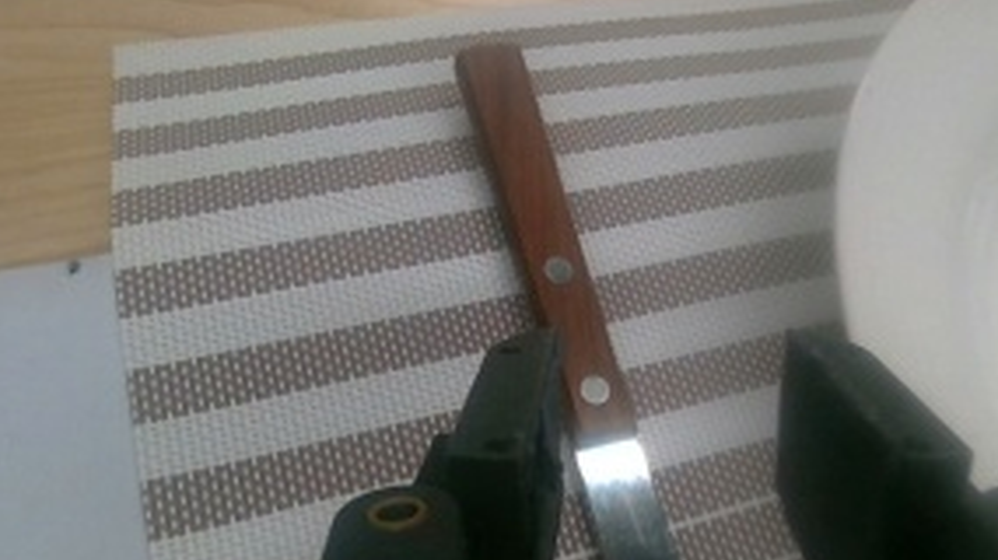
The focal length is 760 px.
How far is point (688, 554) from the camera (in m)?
0.151
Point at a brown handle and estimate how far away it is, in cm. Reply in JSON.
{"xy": [495, 78], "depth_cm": 17.6}
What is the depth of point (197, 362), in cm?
14.9
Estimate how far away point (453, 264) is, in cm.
16.6
